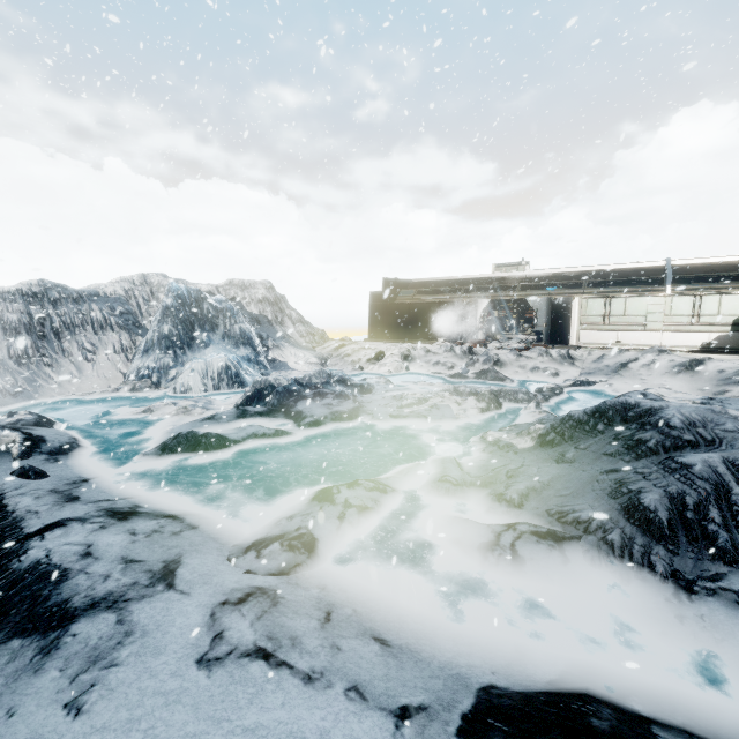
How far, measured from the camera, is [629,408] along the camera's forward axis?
7527 mm

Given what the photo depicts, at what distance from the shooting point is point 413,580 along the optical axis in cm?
500

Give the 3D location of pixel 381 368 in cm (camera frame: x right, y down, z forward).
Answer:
(66, -3, 2002)

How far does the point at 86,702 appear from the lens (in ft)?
9.82

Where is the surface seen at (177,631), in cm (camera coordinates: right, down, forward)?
(-191, 260, 367)

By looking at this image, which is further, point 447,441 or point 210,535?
point 447,441

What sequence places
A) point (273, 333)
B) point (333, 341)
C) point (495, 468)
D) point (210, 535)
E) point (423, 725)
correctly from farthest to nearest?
1. point (333, 341)
2. point (273, 333)
3. point (495, 468)
4. point (210, 535)
5. point (423, 725)

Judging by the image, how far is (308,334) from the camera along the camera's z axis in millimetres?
26422

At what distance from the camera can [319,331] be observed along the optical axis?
28.0 meters

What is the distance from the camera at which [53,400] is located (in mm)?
15148

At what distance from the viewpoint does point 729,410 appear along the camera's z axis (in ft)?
21.8

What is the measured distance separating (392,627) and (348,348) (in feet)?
68.4

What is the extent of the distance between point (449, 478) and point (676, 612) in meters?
3.61

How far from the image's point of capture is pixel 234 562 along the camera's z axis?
193 inches

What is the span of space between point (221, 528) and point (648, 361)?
17914 millimetres

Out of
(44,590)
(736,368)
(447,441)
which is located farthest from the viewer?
(736,368)

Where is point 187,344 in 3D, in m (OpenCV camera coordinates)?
(-9.60, -1.31, 19.50)

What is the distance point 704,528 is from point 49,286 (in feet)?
84.5

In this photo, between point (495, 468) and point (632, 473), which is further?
point (495, 468)

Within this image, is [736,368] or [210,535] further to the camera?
[736,368]

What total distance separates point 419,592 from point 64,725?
3.55 meters

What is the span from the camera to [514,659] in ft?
12.2

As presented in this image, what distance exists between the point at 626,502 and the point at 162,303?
2273cm
